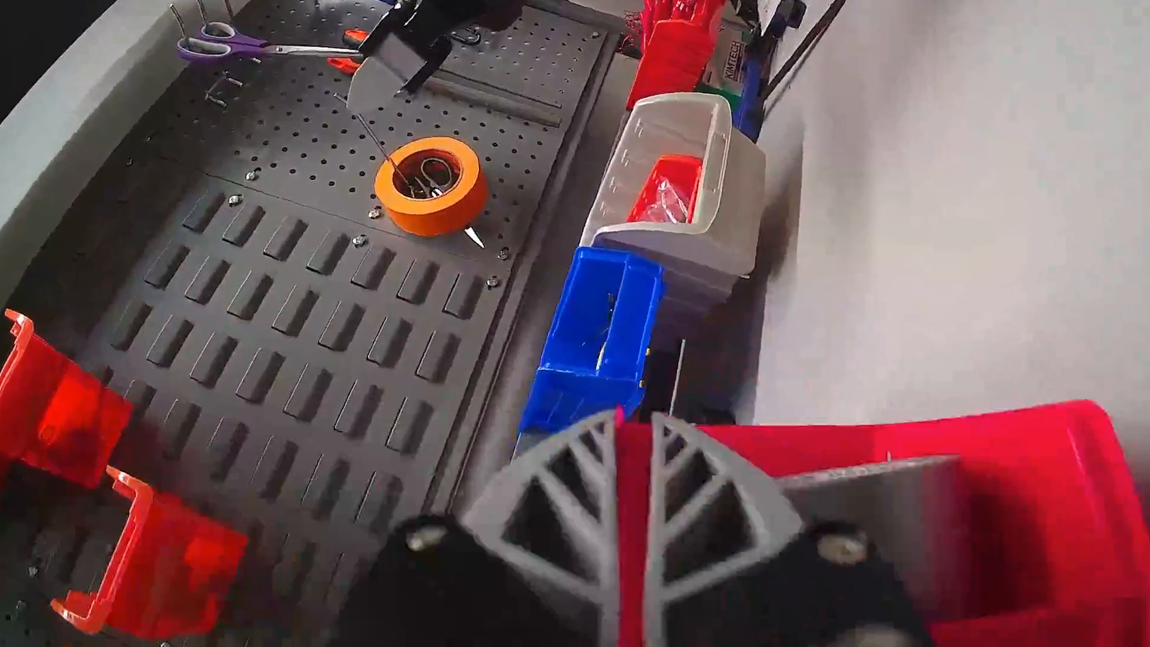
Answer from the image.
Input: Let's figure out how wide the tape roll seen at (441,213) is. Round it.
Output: 0.11m
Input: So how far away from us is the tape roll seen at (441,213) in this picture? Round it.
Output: 0.59m
